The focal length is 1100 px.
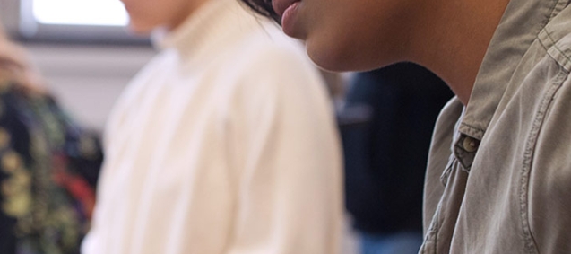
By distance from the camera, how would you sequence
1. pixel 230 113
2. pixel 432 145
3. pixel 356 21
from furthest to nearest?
1. pixel 230 113
2. pixel 432 145
3. pixel 356 21

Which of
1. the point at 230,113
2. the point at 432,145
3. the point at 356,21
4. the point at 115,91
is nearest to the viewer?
the point at 356,21

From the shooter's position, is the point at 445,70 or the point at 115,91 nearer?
the point at 445,70

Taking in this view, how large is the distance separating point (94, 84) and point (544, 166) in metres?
3.46

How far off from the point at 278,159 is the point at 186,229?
0.50 ft

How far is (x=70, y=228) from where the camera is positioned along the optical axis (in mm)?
2304

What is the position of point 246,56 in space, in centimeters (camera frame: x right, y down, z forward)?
(-5, -10, 149)

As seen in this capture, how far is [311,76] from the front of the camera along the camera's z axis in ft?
4.88

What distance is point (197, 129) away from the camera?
4.84 feet

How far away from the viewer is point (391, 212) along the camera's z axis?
2.47 metres

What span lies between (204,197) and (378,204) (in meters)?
1.09

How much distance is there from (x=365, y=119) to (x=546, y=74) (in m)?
1.75

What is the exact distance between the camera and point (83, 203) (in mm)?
2367

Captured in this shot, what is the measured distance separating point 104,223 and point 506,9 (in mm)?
1033

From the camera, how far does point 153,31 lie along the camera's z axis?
5.44 feet

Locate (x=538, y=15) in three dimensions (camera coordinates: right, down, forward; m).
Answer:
(0.16, -0.07, 0.73)

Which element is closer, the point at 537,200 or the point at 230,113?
the point at 537,200

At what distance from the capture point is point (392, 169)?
245 centimetres

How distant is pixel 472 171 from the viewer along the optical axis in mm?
711

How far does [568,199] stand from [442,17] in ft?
0.68

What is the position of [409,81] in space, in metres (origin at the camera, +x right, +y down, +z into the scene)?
(0.24, -0.09, 2.24)

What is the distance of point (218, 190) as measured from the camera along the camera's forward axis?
56.4 inches

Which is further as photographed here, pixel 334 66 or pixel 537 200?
pixel 334 66
